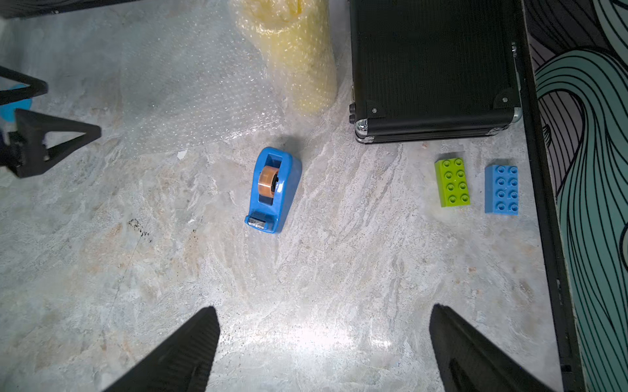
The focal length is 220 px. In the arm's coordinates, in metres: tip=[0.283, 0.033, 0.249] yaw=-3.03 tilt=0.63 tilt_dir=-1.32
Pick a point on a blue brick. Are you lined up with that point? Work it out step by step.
Blue brick: pixel (501, 189)
Spot straight below the gripper: (337, 256)
Offset right in the image ≈ 0.230 m
Offset up in the image ≈ 0.091 m
Image right, in the arm's axes = (cos(yaw), sin(yaw)) = (cos(-3.03), sin(-3.03)) = (-0.994, -0.111)
Image up, in the arm's axes = (-sin(yaw), cos(yaw)) = (0.111, -0.994)
Move = offset right × image right + offset up × image up = 0.230 × (-0.994, -0.111) + 0.091 × (0.111, -0.994) = (-0.219, -0.116) m
New position = tip + move = (0.283, 0.033) + (-0.219, -0.116) = (0.064, -0.083) m
Distance to move = √((-0.219)² + (-0.116)²) = 0.248 m
Lined up (within 0.02 m)? 0.248 ≥ 0.02, so no
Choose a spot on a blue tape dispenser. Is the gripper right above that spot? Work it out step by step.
Blue tape dispenser: pixel (273, 189)
Spot straight below the gripper: (337, 256)
Offset right in the image ≈ -0.089 m
Offset up in the image ≈ 0.091 m
Image right, in the arm's axes = (cos(yaw), sin(yaw)) = (cos(-3.03), sin(-3.03)) = (-0.994, -0.111)
Image up, in the arm's axes = (-sin(yaw), cos(yaw)) = (0.111, -0.994)
Move = offset right × image right + offset up × image up = -0.089 × (-0.994, -0.111) + 0.091 × (0.111, -0.994) = (0.099, -0.081) m
New position = tip + move = (0.283, 0.033) + (0.099, -0.081) = (0.382, -0.048) m
Distance to move = √(0.099² + (-0.081)²) = 0.128 m
Lined up (within 0.02 m)? 0.128 ≥ 0.02, so no
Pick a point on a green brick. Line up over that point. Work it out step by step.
Green brick: pixel (451, 182)
Spot straight below the gripper: (337, 256)
Offset right in the image ≈ 0.165 m
Offset up in the image ≈ 0.102 m
Image right, in the arm's axes = (cos(yaw), sin(yaw)) = (cos(-3.03), sin(-3.03)) = (-0.994, -0.111)
Image up, in the arm's axes = (-sin(yaw), cos(yaw)) = (0.111, -0.994)
Move = offset right × image right + offset up × image up = 0.165 × (-0.994, -0.111) + 0.102 × (0.111, -0.994) = (-0.153, -0.120) m
New position = tip + move = (0.283, 0.033) + (-0.153, -0.120) = (0.130, -0.087) m
Distance to move = √((-0.153)² + (-0.120)²) = 0.194 m
Lined up to begin with (within 0.02 m)? 0.194 ≥ 0.02, so no
